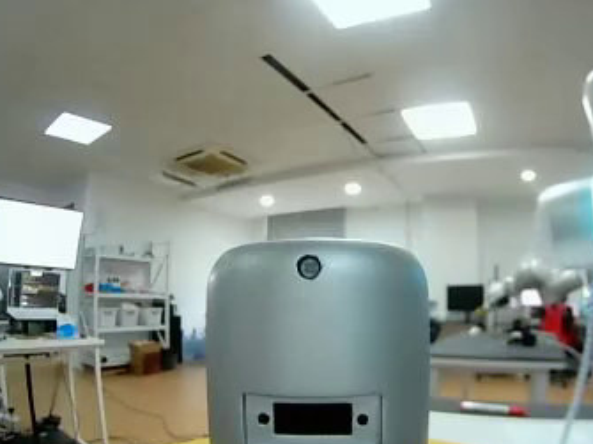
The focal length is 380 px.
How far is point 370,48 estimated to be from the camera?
2378 mm

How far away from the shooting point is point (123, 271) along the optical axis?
469.3 cm

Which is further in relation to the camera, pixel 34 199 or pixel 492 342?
pixel 34 199

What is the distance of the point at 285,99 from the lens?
3.113 meters

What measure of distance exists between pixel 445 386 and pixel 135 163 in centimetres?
428.2

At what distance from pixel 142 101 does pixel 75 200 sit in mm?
2397

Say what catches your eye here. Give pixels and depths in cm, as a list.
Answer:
- inspection probe (319, 428): 6.6 cm

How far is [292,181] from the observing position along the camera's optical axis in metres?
4.868

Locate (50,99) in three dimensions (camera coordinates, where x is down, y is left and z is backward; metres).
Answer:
(-1.186, 2.205, -2.727)

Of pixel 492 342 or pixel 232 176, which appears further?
pixel 232 176

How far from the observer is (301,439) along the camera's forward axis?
0.065 metres

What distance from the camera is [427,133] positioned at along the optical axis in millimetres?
3501

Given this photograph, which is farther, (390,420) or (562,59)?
(562,59)

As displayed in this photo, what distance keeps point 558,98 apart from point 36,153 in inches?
212.66

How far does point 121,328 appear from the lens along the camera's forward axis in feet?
13.448

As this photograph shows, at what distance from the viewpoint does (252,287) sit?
76mm

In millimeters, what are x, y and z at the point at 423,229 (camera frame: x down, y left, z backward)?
(70, -1770, -5034)

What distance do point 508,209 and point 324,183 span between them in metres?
2.536
